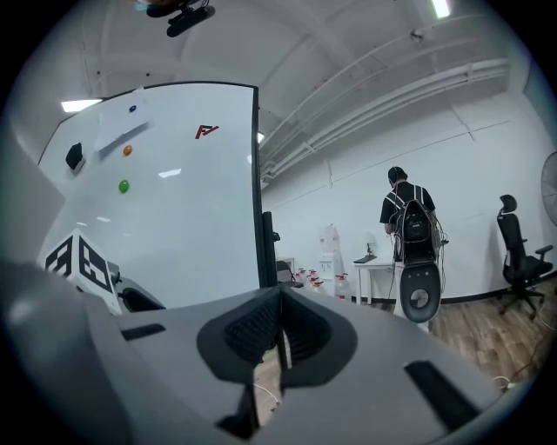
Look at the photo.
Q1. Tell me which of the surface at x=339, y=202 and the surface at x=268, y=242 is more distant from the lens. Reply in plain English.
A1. That would be the surface at x=339, y=202.

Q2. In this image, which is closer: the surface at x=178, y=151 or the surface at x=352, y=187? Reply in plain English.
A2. The surface at x=178, y=151 is in front.

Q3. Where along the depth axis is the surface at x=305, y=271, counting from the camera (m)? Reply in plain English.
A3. Depth: 2.56 metres.

